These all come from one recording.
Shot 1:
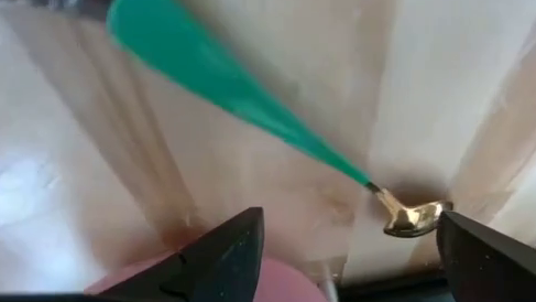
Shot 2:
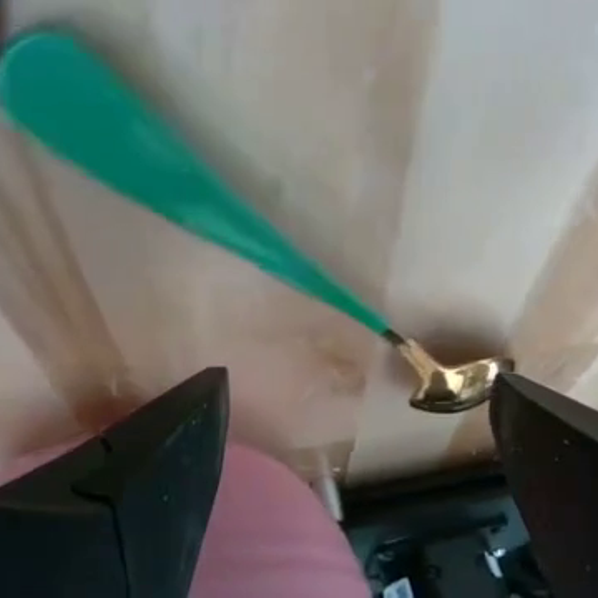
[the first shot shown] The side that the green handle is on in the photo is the left.
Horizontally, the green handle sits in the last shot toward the left.
